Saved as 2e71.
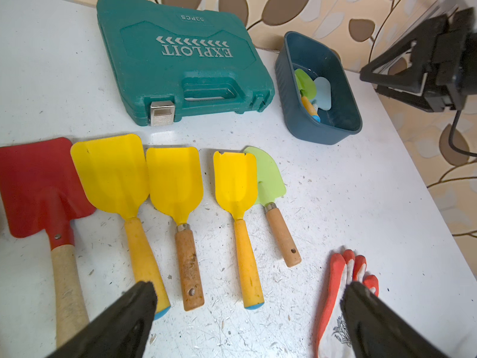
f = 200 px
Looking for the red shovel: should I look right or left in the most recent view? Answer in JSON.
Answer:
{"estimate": "left"}
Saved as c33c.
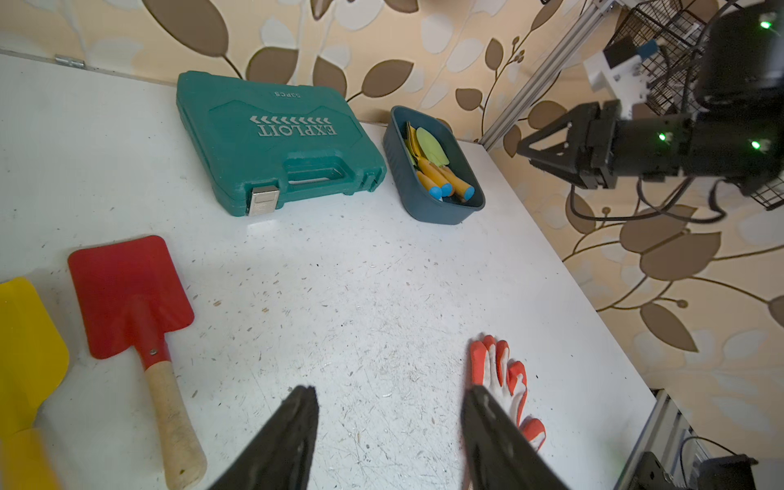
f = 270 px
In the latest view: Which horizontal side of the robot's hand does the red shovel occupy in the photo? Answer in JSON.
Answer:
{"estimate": "left"}
